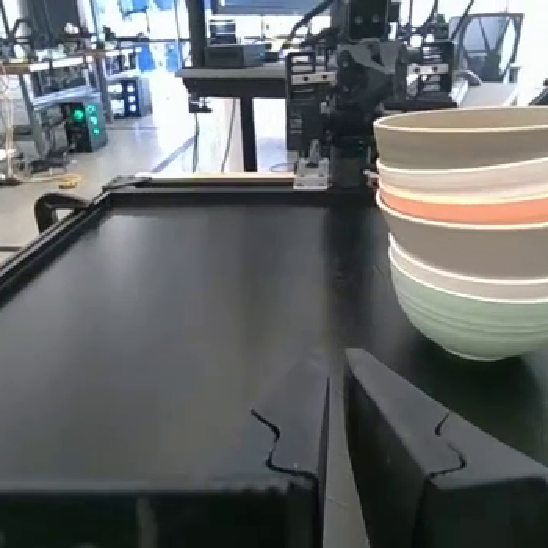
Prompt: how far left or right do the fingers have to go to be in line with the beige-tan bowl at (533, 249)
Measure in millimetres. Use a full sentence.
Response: I need to move sideways to line up with the beige-tan bowl at (533, 249), and the move is 133 mm right.

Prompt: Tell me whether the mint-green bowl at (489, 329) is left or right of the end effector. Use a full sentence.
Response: The lateral correction needed for the mint-green bowl at (489, 329) is to the right.

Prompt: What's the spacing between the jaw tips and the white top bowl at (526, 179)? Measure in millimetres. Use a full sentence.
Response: The Euclidean distance from the gripper fingertips to the white top bowl at (526, 179) is 236 mm.

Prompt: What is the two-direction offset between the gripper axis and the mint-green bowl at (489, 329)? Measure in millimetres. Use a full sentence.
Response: To center the mint-green bowl at (489, 329) on the tool axis, the gripper moves 119 mm right and 82 mm down.

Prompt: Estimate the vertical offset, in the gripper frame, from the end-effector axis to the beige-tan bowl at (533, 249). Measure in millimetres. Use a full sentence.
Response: The up/down move of the end effector in its own frame that lines it up with the beige-tan bowl at (533, 249) is 25 mm down.

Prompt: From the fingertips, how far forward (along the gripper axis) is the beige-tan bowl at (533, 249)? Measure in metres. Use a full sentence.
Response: The beige-tan bowl at (533, 249) lies ahead of the gripper tips, along the gripper axis, by 0.191 m.

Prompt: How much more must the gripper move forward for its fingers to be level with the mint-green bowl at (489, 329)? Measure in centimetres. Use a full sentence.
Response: Depth-wise, along the approach, the mint-green bowl at (489, 329) lies in front of the fingers by 20.3 cm.

